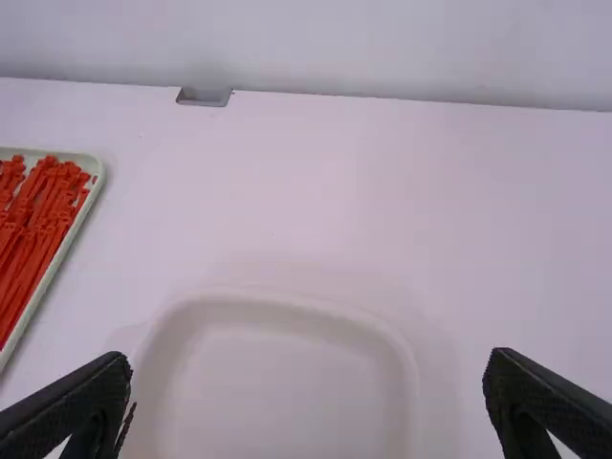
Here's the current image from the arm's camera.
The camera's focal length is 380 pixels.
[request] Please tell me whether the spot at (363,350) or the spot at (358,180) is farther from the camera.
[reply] The spot at (358,180)
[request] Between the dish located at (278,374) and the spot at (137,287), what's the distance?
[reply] Roughly 14.6 centimetres
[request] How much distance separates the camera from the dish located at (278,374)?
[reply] Roughly 27.6 centimetres
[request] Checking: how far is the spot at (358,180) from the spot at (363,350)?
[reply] Roughly 17.0 centimetres
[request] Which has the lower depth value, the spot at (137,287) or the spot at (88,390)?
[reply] The spot at (88,390)
